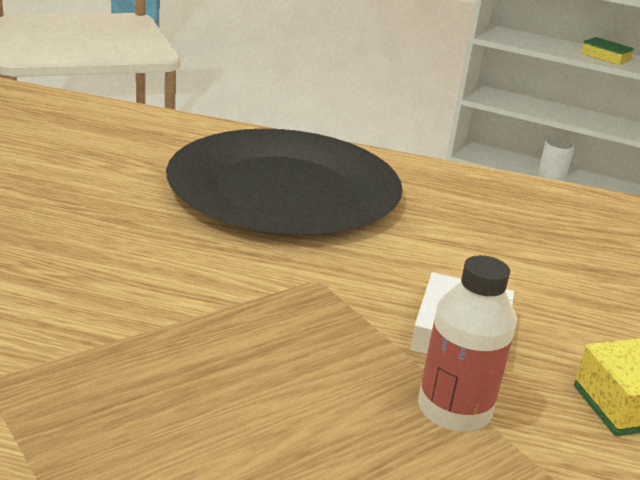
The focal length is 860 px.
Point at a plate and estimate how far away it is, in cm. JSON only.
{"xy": [284, 181], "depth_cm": 89.5}
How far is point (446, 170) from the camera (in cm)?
97.0
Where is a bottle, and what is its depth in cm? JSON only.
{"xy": [469, 347], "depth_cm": 55.8}
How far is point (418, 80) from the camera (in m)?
3.592
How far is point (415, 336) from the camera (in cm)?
66.1
